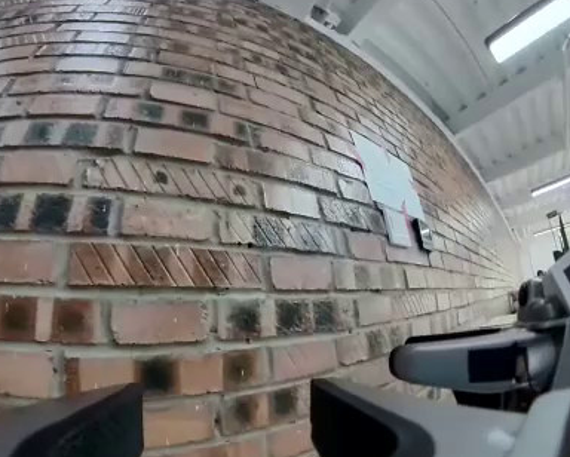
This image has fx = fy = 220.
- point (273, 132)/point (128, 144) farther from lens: point (273, 132)
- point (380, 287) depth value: 434 millimetres
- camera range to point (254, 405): 218 millimetres
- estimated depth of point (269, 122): 426 millimetres
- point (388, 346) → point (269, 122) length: 479 millimetres
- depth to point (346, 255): 403 millimetres
